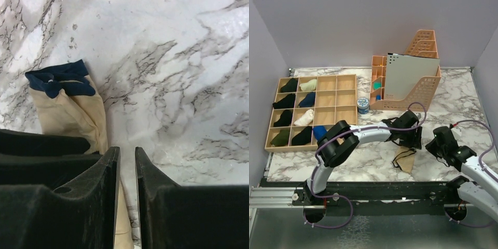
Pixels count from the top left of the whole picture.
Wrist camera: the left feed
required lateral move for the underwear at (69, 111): left
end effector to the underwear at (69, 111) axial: 4.8 cm
